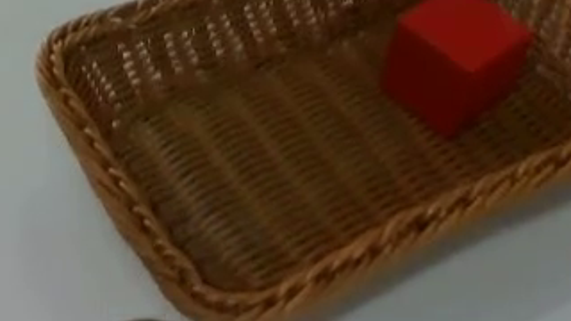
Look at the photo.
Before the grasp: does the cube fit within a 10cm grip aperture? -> yes
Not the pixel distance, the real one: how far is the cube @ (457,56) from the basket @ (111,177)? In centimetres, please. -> 18.3cm
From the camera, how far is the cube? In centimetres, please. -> 53.6cm
